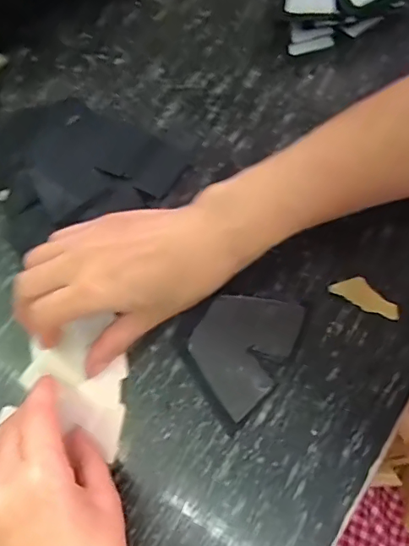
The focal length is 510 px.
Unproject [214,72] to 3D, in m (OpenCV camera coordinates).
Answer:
(0.008, -0.161, 0.407)

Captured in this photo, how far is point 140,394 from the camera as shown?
0.33 metres

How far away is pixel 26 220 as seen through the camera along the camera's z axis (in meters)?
0.36

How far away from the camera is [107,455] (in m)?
0.32

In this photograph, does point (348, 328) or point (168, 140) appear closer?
point (348, 328)

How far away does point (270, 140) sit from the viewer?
387 millimetres

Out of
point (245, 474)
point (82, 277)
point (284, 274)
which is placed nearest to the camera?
point (82, 277)

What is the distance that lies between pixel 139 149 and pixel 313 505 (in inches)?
10.54

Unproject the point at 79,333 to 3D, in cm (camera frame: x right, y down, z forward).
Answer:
(-8.2, 4.0, 33.4)

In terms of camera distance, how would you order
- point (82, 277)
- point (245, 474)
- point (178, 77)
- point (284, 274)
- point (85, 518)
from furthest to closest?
point (178, 77)
point (284, 274)
point (245, 474)
point (82, 277)
point (85, 518)

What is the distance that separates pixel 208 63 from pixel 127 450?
29.7 cm

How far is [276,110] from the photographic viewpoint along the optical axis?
39.5 cm

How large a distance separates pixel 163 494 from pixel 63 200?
0.677ft

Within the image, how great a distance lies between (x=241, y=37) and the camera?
1.373 feet

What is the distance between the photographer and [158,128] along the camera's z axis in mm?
390

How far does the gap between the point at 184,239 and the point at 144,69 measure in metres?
0.20

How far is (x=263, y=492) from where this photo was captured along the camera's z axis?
310 millimetres

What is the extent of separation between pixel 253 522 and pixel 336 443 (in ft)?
0.23

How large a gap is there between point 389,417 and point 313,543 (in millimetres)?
88

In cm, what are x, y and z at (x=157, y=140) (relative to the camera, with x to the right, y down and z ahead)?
(-3.6, -10.0, 38.4)

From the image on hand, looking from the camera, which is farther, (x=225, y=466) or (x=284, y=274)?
(x=284, y=274)

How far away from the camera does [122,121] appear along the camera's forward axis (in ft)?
1.27

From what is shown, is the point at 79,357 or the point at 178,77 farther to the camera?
the point at 178,77
